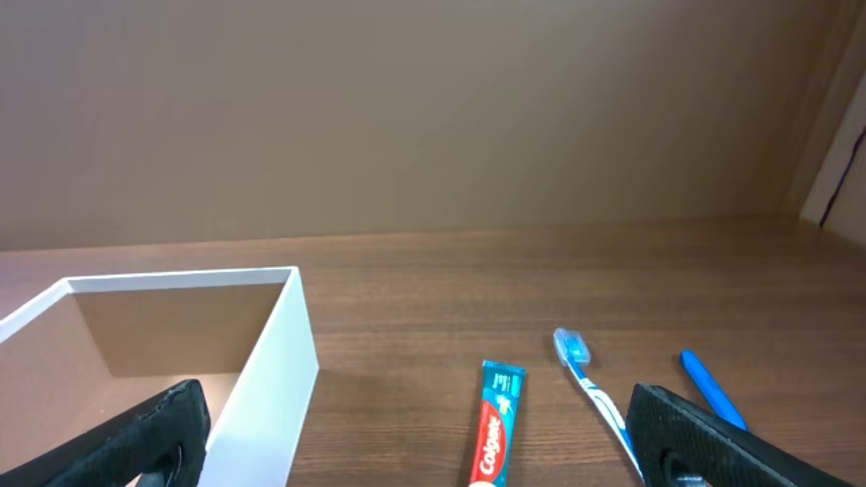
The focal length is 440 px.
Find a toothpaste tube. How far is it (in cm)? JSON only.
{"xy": [504, 376], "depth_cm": 34.8}
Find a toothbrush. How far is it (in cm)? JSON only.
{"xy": [570, 345], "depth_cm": 37.6}
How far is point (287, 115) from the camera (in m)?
0.555
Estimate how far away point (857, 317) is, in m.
0.412
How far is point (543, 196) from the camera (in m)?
0.616
